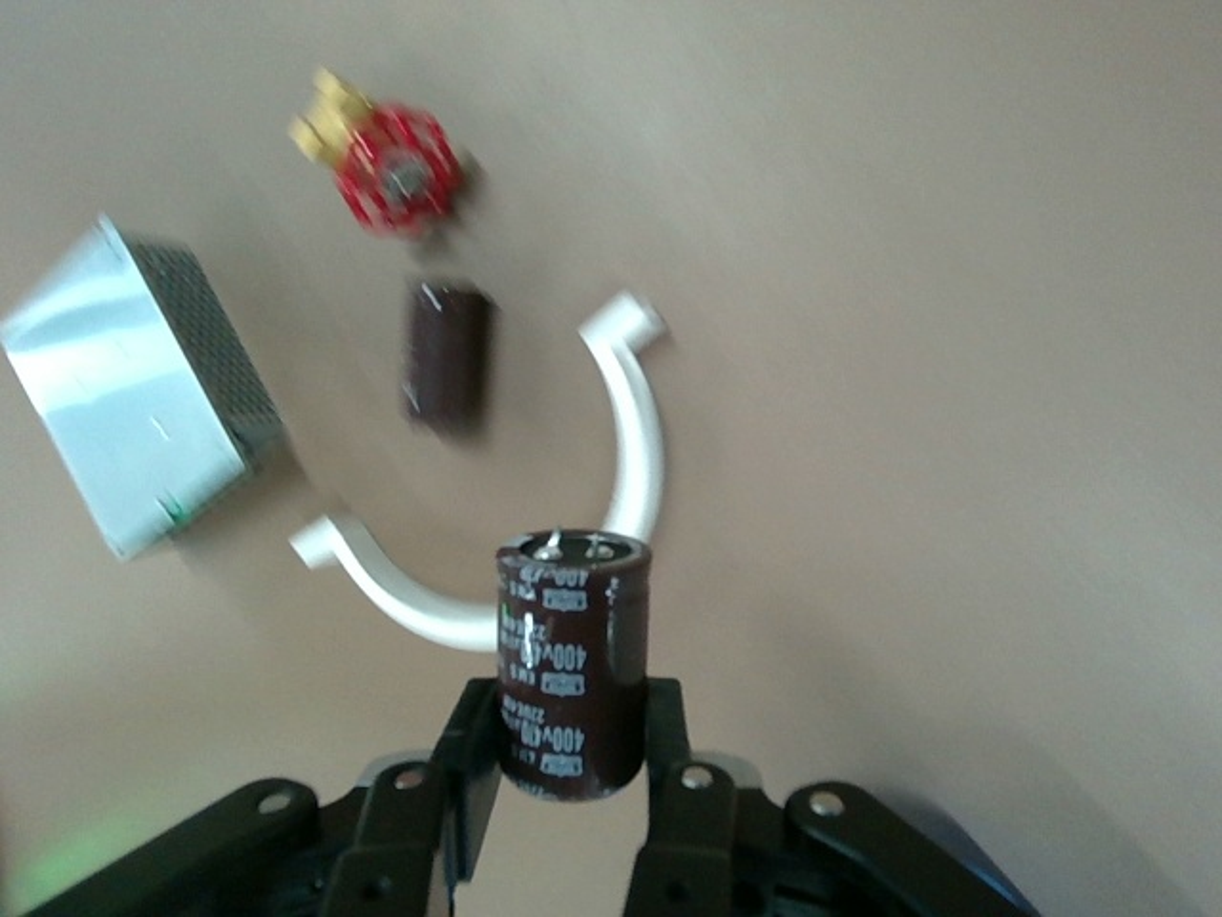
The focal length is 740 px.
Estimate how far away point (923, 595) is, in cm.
28.6
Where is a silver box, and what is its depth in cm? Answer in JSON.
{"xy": [134, 392], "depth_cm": 34.6}
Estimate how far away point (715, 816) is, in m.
0.107
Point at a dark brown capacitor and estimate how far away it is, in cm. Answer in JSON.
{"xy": [573, 661], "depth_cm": 13.8}
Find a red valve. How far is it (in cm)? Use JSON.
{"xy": [396, 170], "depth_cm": 29.5}
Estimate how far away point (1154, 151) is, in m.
0.247
